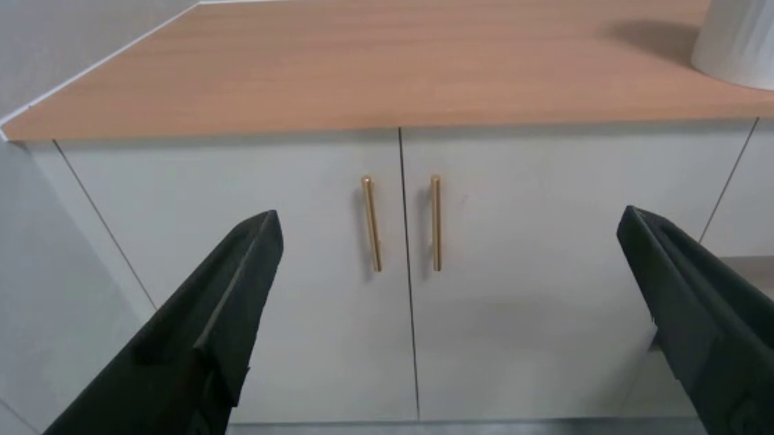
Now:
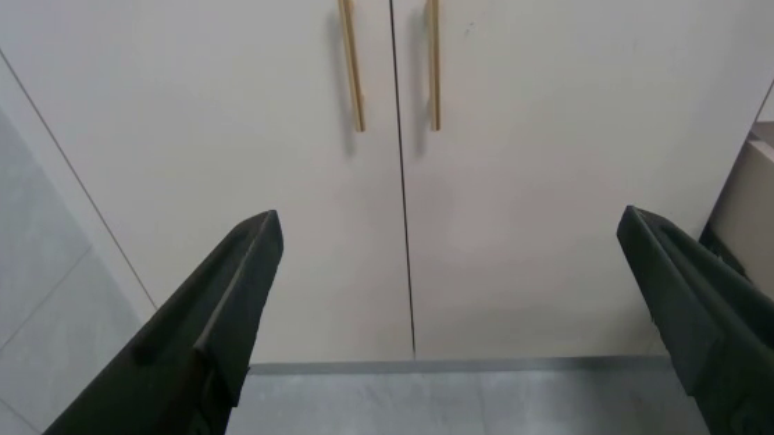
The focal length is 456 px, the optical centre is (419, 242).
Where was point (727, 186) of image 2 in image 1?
hidden
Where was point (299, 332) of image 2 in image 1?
[320, 399]
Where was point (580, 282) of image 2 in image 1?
[559, 363]
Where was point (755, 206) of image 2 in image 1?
hidden
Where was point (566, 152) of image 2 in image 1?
[543, 277]
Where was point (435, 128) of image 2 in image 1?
[437, 269]
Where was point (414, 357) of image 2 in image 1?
[418, 416]
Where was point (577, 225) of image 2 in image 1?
[555, 325]
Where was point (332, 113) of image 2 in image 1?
[355, 253]
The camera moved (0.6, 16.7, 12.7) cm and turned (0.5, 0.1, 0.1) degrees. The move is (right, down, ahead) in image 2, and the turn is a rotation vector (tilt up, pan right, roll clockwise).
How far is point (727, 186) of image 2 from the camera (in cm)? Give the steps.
Same point in image 1: hidden, so can't triangulate
Estimated depth ≈ 60.5 cm
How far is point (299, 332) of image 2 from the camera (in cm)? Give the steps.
Same point in image 1: (320, 399)
Lens distortion: small
Corrected for the turn = (320, 399) rotated by (-0.5, -0.1, -0.1) degrees = (319, 404)
Shift in y = 404 − 332 = 72 px
Pixels from centre = 404 − 242 = 162 px
Depth = (focal length × move down − pixels from centre × move ahead) ÷ shift = (456 × 16.7 − 162 × 12.7) ÷ 72 = (7615.2 − 2057.4) ÷ 72 = 5557.8 ÷ 72 = 77.2 cm
